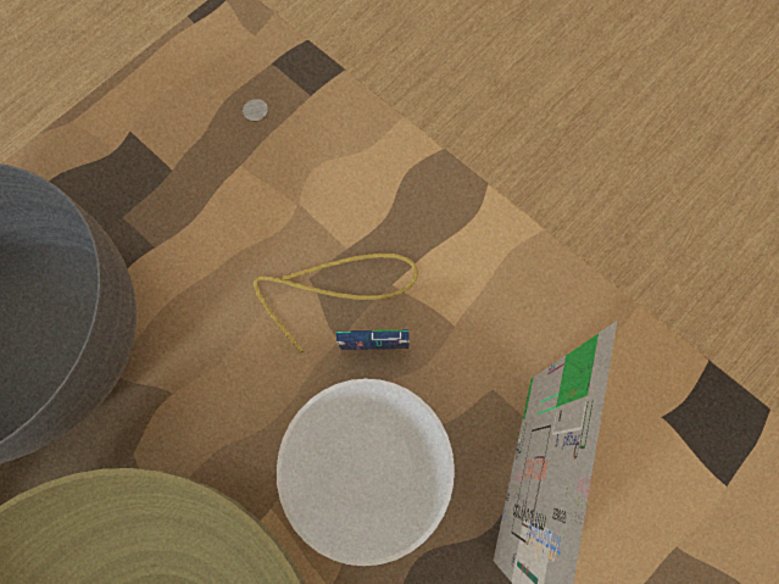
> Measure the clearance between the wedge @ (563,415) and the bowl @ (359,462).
4.0 cm
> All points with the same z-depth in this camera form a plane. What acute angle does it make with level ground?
17°
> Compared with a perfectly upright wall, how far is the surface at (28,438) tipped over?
2°
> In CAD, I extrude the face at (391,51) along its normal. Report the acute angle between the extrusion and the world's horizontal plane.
90°
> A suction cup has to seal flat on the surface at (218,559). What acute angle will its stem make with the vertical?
31°
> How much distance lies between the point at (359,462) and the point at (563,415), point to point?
16.1 cm
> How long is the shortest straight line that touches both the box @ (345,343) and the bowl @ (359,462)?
2.9 cm
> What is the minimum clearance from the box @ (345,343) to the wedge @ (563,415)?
9.1 cm
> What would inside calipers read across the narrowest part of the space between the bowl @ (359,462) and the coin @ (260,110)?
24.7 cm
